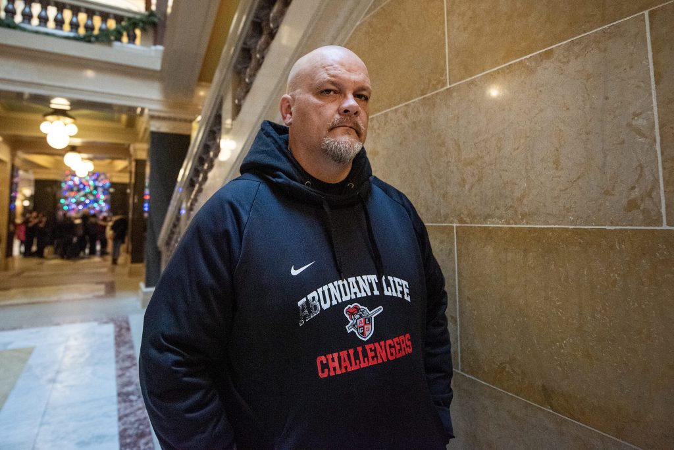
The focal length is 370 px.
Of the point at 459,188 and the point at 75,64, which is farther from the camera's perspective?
the point at 75,64

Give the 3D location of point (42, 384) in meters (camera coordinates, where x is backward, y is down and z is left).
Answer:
(-2.97, 1.29, 2.39)

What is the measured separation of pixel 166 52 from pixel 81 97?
1.47 meters

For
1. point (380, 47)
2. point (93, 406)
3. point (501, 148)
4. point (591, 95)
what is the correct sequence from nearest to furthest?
point (591, 95)
point (501, 148)
point (380, 47)
point (93, 406)

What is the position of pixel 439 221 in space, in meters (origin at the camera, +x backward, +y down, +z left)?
(-1.49, -0.01, -0.42)

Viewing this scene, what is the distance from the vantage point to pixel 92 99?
5.36 meters

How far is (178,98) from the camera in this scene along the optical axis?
5922 millimetres

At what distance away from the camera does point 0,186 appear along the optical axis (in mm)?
9992

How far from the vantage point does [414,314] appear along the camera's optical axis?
1.11m

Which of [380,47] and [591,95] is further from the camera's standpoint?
[380,47]

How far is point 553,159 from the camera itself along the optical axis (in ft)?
3.61

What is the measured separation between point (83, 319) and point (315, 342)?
534cm

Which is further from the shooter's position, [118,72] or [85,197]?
[85,197]

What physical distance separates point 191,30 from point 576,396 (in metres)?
5.33

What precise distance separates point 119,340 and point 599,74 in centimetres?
473

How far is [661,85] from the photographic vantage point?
89 cm

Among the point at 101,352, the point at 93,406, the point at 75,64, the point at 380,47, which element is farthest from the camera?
the point at 75,64

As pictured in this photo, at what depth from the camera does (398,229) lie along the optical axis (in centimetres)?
122

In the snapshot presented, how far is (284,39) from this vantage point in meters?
2.17

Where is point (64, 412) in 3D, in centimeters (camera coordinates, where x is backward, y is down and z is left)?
(-255, 131, 191)

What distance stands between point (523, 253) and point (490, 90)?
582 millimetres

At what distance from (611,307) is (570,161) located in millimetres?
416

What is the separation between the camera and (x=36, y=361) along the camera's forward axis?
345 cm
